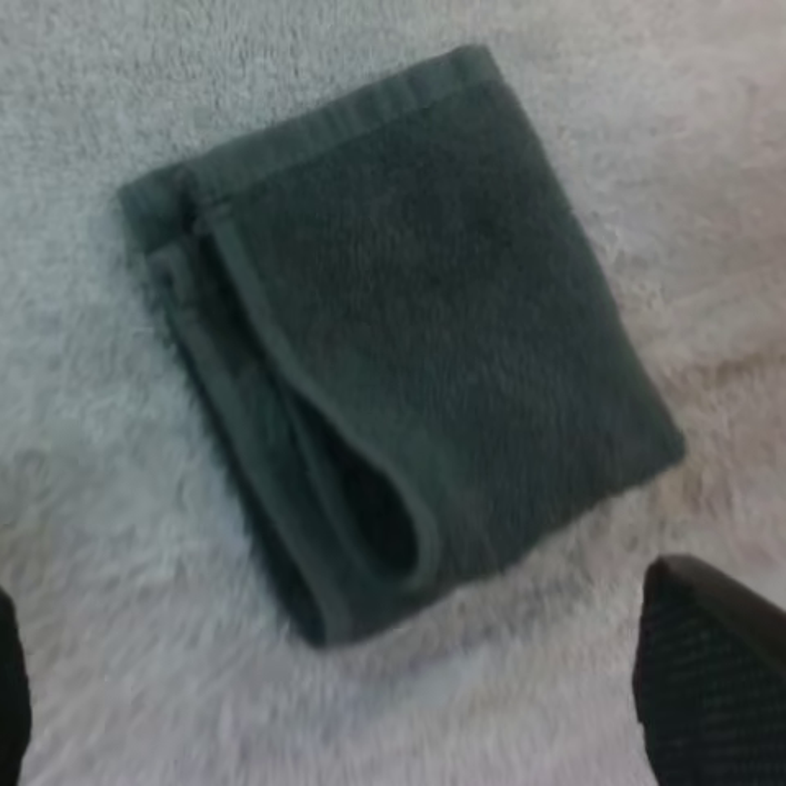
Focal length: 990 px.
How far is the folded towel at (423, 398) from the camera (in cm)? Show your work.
Physical size ≈ 14.8 cm
Endpoints: (288, 120), (506, 568)
Size in the image = √((506 − 288)² + (568 − 120)²) = 498 px
Depth = focal length × physical size ÷ size in the image = 990 × 14.8 ÷ 498 = 29.4 cm
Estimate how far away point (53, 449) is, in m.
0.247
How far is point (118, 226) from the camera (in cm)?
27.0
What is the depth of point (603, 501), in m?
0.325
